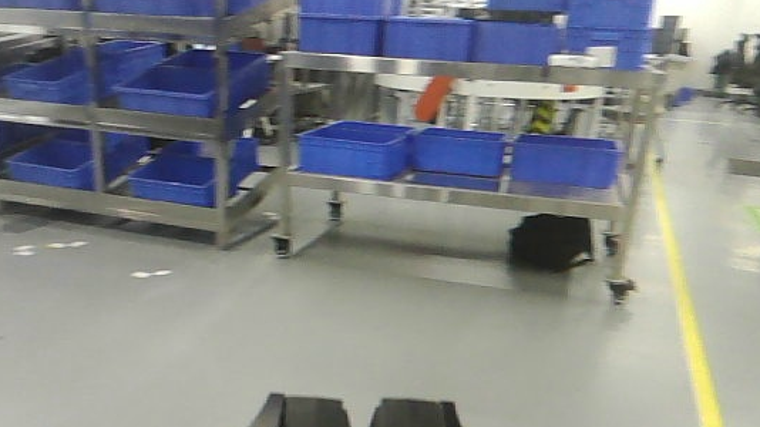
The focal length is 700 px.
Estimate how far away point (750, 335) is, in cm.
244.9
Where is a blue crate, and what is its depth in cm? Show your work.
Position in the image: (588, 162)
Opposite edges: (512, 155), (620, 165)
Span in pixels = sqrt((620 - 512)^2 + (165 - 155)^2) = 108 px
Physical span: about 43.3 cm
Depth = focal length * physical span / span in pixels = 700 * 43.3 / 108 = 280.6 cm
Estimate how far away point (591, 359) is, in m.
2.24
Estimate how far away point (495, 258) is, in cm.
315.4
